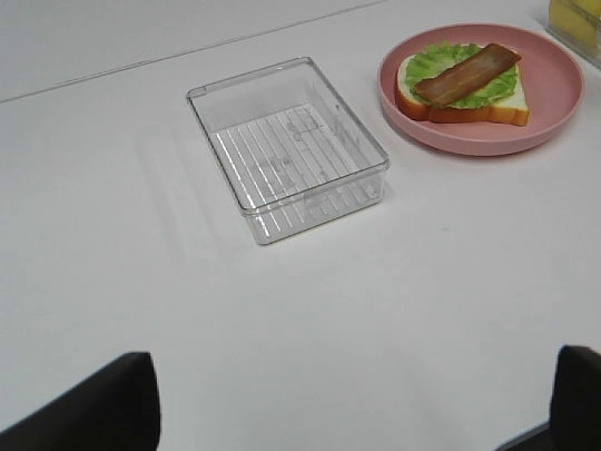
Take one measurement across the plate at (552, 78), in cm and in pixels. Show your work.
Actual size ≈ 20.4 cm
Edge pixels: (380, 89), (583, 89)
Apparent size = 583 - 380 = 203 px
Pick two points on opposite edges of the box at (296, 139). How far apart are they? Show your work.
Actual size ≈ 13.9 cm
Edge pixels: (224, 174), (353, 113)
Apparent size = sqrt((353 - 224)^2 + (174 - 113)^2) = 143 px
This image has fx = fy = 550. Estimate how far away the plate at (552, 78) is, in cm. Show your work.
Distance from the camera = focal length * actual size / apparent size = 550 * 20.4 / 203 = 55.3 cm
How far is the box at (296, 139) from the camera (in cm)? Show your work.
Distance from the camera = focal length * actual size / apparent size = 550 * 13.9 / 143 = 53.5 cm
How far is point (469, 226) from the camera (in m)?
0.477
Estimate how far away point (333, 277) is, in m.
0.448
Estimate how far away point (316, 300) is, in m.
0.434
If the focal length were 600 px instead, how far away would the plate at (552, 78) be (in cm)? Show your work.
Distance from the camera = focal length * actual size / apparent size = 600 * 20.4 / 203 = 60.3 cm
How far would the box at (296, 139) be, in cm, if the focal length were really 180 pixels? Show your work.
Distance from the camera = focal length * actual size / apparent size = 180 * 13.9 / 143 = 17.5 cm
